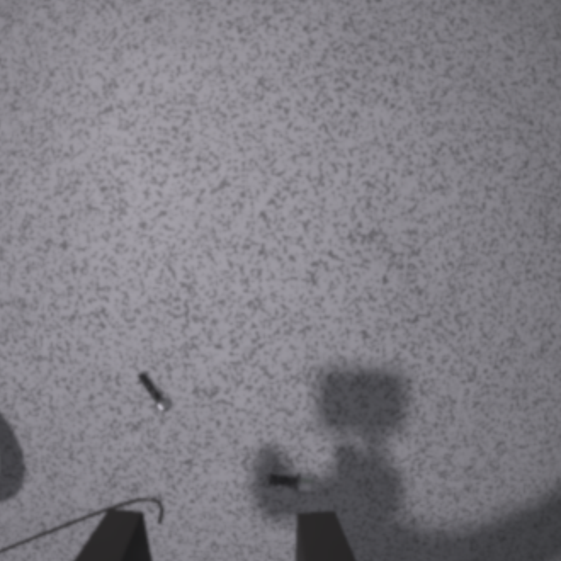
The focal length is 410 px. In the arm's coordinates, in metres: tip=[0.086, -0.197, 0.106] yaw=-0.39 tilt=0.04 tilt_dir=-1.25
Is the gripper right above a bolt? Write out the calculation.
Bolt: pixel (153, 393)
Going straight down, the gripper lands at: (235, 356)
Error right in the picture ≈ -0.057 m
Error up in the picture ≈ -0.022 m
Picture right, in the arm's axes = (cos(yaw), sin(yaw)) = (cos(-0.39), sin(-0.39)) = (0.925, -0.380)
Picture up, in the arm's axes = (-sin(yaw), cos(yaw)) = (0.380, 0.925)
Move = error right · picture right + error up · picture up = -0.057 · (0.925, -0.380) + (-0.022) · (0.380, 0.925) = (-0.061, 0.001) m
Goal = tip + move = (0.086, -0.197) + (-0.061, 0.001) = (0.025, -0.196) m
Distance to move = √((-0.061)² + 0.001²) = 0.061 m
Lined up (within 0.02 m)? 0.061 ≥ 0.02, so no
